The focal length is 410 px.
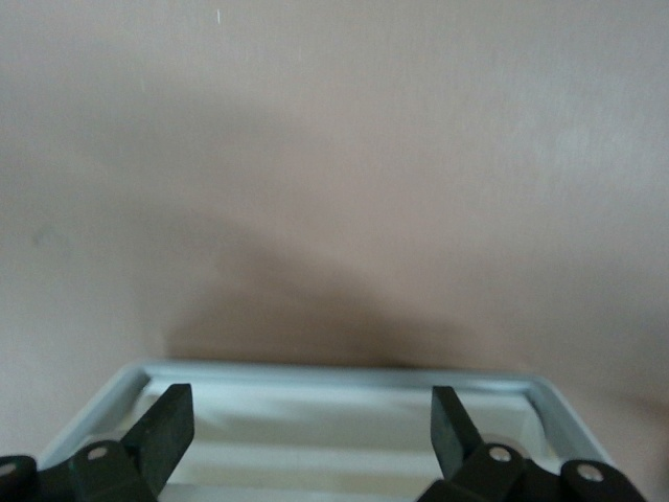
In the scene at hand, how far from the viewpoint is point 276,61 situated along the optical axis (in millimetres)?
220

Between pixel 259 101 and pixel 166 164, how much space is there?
0.069 m

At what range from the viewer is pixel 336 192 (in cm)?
24.1

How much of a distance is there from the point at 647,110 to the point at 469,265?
12.2cm

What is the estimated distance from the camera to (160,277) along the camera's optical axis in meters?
0.269

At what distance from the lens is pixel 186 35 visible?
0.722ft

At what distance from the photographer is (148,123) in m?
0.237

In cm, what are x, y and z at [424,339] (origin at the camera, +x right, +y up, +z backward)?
(5.7, -5.5, -26.7)

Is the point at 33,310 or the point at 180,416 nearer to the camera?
the point at 180,416

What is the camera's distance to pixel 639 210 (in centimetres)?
22.9

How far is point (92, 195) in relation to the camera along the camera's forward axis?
0.834 ft

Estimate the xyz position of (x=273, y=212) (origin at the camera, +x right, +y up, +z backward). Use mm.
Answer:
(-39, 26, -248)

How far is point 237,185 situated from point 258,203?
0.053ft

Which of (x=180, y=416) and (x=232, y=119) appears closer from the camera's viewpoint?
(x=180, y=416)

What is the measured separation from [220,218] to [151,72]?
0.295 ft

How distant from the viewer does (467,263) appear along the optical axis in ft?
0.813

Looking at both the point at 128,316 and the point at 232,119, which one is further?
the point at 128,316
